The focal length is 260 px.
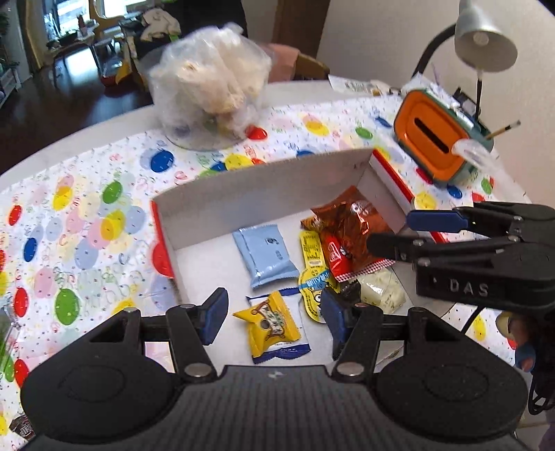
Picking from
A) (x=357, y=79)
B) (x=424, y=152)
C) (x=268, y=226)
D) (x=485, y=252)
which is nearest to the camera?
(x=485, y=252)

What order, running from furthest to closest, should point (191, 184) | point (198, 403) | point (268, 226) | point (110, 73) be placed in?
point (110, 73)
point (268, 226)
point (191, 184)
point (198, 403)

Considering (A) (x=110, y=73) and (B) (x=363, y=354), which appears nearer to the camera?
(B) (x=363, y=354)

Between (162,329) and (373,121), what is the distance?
618mm

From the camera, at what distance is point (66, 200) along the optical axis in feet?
1.104

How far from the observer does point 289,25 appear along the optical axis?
5.539 feet

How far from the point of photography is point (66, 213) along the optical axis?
325mm

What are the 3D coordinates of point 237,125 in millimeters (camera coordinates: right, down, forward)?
(-63, -181, 414)

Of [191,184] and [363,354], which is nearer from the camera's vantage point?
[363,354]

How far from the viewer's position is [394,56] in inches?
27.48

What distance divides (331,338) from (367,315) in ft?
0.706

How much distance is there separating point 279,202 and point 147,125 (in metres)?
0.335

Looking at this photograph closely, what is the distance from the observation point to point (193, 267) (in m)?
0.312

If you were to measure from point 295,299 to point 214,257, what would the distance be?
0.114m

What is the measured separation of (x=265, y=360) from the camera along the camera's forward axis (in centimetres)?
26.3

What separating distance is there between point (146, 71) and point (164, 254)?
0.317 m

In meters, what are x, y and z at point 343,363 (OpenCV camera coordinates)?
(0.019, 0.036, 0.063)

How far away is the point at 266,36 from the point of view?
1.711 metres

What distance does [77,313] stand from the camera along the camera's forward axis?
254 mm

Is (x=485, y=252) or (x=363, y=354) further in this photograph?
(x=485, y=252)

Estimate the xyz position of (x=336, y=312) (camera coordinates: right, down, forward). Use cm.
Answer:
(2.7, 3.5, 10.9)

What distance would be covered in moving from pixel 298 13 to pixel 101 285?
92.36 inches

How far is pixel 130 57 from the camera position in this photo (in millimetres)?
1320
